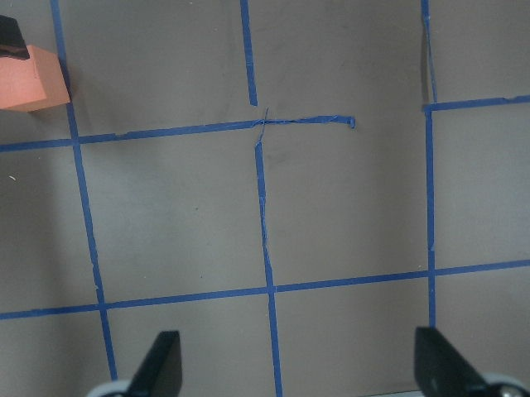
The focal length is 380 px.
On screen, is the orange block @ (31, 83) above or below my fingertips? above
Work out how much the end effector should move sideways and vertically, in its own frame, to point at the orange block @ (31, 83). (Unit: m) left 0.289 metres, then up 0.164 metres
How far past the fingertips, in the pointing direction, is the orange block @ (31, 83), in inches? around 11.9 inches
